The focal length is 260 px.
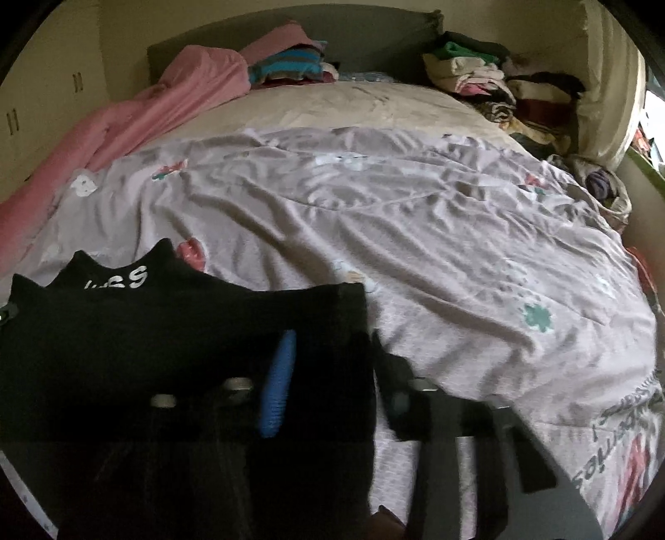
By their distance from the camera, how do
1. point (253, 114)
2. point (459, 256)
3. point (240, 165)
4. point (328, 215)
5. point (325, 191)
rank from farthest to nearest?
1. point (253, 114)
2. point (240, 165)
3. point (325, 191)
4. point (328, 215)
5. point (459, 256)

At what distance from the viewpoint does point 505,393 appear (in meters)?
0.111

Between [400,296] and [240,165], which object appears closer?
[400,296]

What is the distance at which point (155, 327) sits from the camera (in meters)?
0.129

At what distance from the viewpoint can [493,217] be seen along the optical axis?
224 mm

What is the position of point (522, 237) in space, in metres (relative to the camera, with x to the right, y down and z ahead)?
(0.199, -0.037, 0.207)

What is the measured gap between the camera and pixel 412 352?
137mm

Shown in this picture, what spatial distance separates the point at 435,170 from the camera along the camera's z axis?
0.936ft

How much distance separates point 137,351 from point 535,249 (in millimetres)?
341

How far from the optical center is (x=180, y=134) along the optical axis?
57.3 centimetres

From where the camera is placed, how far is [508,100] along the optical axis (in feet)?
2.766

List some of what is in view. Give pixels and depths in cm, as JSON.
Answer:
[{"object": "black cloth", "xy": [145, 341], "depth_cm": 12.1}, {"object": "lilac quilt", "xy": [416, 249], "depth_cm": 19.1}]

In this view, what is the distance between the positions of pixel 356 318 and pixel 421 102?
932 millimetres

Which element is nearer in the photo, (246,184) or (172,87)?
(246,184)

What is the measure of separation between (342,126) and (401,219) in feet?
1.225

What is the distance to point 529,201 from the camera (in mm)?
248

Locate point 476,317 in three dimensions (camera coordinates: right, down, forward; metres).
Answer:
(0.096, 0.030, 0.147)

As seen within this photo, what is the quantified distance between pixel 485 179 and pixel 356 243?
222 millimetres
